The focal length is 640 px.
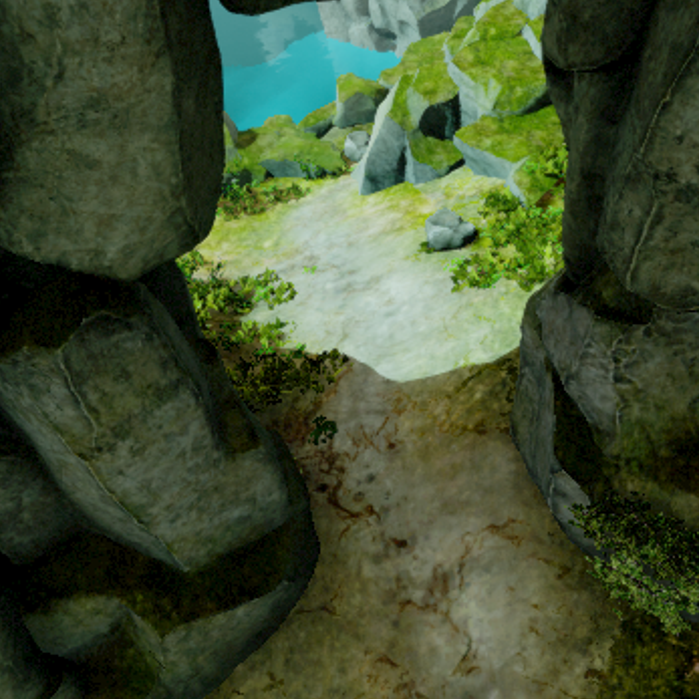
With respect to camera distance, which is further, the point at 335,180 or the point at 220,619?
the point at 335,180

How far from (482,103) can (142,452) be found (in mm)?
14599

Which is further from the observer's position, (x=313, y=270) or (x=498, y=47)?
(x=498, y=47)

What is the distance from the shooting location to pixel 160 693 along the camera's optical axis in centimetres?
1013

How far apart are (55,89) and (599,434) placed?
6876 mm

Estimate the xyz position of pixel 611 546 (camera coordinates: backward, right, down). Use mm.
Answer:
(-8345, 3125, 2389)

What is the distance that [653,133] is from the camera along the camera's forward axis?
199 inches

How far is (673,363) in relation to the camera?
744 centimetres

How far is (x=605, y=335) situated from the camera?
7.35 meters

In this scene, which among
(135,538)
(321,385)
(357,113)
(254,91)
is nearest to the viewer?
(135,538)

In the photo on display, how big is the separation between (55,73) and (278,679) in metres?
9.87

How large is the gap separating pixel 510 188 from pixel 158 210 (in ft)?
39.4

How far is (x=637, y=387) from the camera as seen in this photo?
7.59 m

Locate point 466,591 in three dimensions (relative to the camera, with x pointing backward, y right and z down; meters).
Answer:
(-10.58, 1.77, 3.80)

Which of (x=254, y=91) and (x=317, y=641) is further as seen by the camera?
(x=254, y=91)

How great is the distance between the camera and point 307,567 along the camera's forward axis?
37.4 feet

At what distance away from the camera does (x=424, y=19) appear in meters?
39.8

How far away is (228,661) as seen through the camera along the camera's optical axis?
10758mm

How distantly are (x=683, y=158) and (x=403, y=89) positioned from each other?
16.3m

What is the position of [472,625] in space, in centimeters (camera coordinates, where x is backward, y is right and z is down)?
(-1036, 182, 424)

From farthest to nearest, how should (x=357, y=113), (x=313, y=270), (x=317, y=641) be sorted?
(x=357, y=113), (x=313, y=270), (x=317, y=641)

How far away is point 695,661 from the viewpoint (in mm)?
8754

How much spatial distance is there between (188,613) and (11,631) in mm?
2556
